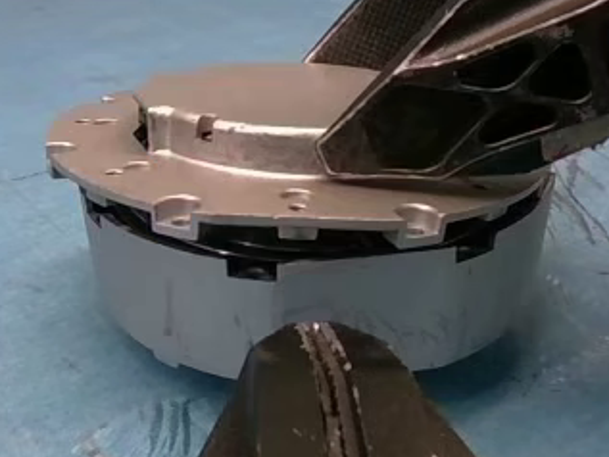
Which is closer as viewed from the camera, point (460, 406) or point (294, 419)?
point (294, 419)

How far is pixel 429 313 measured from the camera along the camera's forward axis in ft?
0.427

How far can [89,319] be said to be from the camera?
0.562ft

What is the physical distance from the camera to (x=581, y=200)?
22.2cm

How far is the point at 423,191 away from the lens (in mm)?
120

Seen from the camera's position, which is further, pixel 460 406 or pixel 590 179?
pixel 590 179

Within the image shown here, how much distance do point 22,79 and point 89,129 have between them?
0.198 m

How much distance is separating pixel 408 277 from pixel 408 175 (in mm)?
16

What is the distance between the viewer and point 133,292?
0.443ft

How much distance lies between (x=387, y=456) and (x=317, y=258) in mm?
55

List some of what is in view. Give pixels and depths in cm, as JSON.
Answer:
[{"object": "motor housing", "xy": [312, 292], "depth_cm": 12.3}]

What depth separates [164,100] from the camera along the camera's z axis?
13.8cm

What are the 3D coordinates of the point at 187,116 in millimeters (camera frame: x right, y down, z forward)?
(-20, -19, 130)

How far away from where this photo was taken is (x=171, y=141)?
0.132m

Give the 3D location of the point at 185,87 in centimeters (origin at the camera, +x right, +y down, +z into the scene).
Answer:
(-2.3, -2.7, 14.8)

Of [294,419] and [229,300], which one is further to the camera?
[229,300]

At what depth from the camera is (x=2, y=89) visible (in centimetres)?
30.9

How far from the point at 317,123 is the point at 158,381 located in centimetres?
6.4
